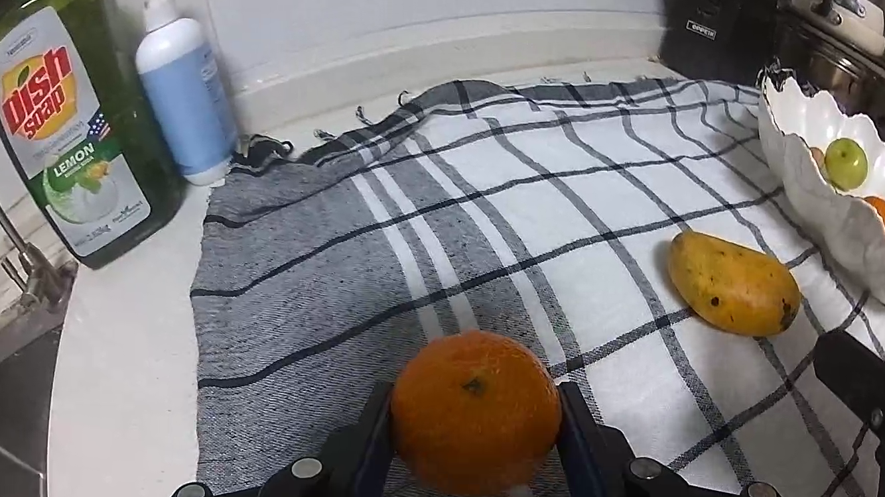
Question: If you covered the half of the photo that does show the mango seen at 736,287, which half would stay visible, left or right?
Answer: left

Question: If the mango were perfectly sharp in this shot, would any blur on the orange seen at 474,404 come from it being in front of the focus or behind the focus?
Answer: in front of the focus

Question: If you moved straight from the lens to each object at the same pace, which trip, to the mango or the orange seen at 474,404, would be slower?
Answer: the mango

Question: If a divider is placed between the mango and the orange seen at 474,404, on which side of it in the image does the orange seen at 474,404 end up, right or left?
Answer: left

